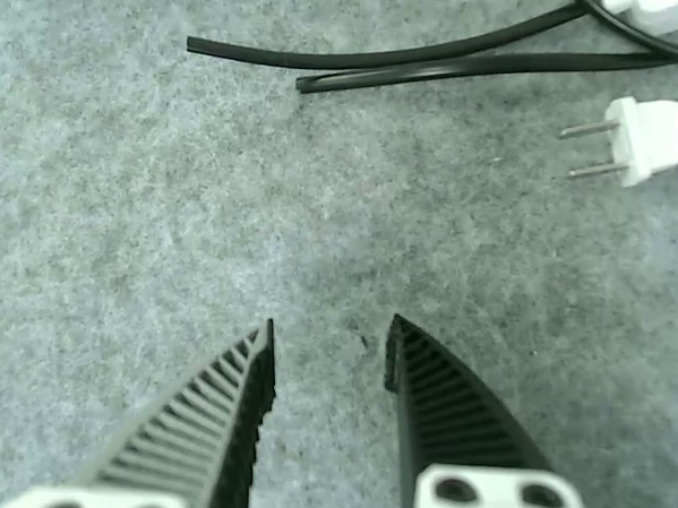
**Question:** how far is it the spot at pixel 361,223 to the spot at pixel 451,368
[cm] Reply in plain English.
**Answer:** I'd say 6.4 cm.

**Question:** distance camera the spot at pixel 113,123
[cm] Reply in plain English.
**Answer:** 18.5 cm, roughly.

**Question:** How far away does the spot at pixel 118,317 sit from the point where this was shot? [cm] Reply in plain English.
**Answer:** Approximately 17.0 cm.

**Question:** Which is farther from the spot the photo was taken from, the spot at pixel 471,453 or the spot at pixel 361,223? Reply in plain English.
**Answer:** The spot at pixel 361,223 lies farther out.

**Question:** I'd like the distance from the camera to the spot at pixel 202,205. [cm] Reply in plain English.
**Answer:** Approximately 17.4 cm.

